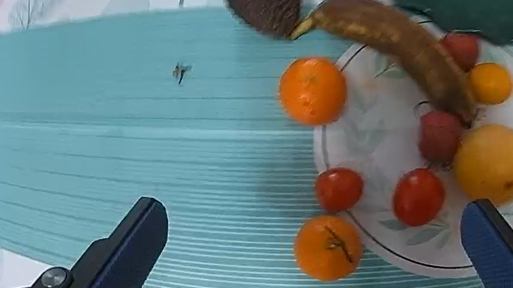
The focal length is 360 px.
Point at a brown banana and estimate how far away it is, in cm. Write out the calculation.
Location: (378, 25)
Edge pixels: (314, 9), (467, 83)
Size in pixels = √((467 − 314)² + (83 − 9)²) = 170 px
Real size ≈ 12.6 cm
Distance = focal length × real size / size in pixels = 360 × 12.6 / 170 = 26.7 cm
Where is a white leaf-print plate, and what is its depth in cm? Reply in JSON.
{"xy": [372, 139], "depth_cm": 25.2}
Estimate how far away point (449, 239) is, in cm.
22.1
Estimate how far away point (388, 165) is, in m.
0.244
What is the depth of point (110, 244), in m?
0.080
